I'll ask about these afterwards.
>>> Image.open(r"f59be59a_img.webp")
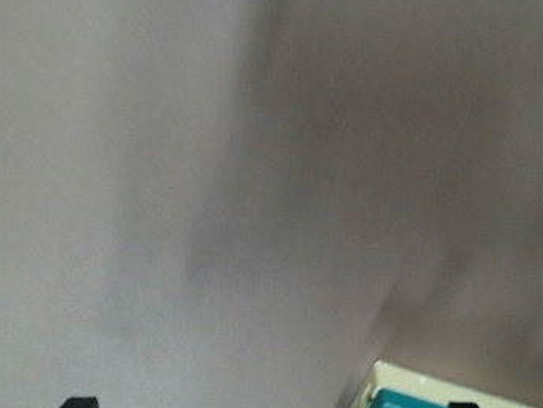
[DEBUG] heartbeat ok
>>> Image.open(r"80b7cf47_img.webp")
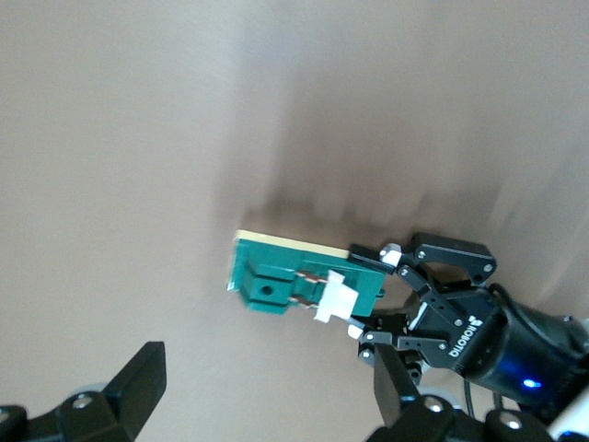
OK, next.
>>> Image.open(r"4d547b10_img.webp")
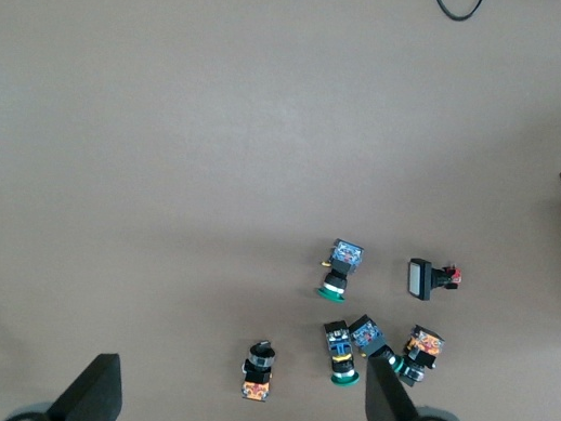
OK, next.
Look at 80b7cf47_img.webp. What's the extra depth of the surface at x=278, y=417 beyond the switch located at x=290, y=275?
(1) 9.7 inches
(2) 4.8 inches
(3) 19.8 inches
2
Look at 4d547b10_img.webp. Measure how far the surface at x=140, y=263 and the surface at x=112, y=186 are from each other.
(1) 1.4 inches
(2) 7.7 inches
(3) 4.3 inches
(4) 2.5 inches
3
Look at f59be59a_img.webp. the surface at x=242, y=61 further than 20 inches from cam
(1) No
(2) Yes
1
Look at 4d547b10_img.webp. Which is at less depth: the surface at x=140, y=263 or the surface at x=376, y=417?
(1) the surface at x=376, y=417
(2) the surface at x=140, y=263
1
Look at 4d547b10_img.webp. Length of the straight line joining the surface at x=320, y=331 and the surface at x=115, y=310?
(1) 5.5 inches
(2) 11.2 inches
2
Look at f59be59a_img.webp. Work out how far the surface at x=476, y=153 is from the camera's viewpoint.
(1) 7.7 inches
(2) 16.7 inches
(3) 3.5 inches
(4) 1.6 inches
1
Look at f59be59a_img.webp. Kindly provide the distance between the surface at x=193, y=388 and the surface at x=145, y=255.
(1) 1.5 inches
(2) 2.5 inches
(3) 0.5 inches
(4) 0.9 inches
2
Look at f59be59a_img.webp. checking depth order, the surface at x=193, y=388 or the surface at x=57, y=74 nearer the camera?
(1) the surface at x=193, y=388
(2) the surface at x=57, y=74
2
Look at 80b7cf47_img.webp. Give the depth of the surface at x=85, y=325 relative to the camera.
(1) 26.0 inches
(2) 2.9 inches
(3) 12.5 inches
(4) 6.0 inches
3
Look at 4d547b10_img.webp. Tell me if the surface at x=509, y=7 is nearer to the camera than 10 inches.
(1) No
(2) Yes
1
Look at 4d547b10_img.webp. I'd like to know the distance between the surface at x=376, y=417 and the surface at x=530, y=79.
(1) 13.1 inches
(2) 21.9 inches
2
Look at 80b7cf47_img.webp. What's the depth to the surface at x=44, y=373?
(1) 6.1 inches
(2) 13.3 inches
2
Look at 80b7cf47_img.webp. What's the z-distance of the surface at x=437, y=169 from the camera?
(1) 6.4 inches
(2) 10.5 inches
2
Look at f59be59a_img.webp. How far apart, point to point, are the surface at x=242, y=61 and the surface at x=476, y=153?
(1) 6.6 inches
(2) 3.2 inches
2
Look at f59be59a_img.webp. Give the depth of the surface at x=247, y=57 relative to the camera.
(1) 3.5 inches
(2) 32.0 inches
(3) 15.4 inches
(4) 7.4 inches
4
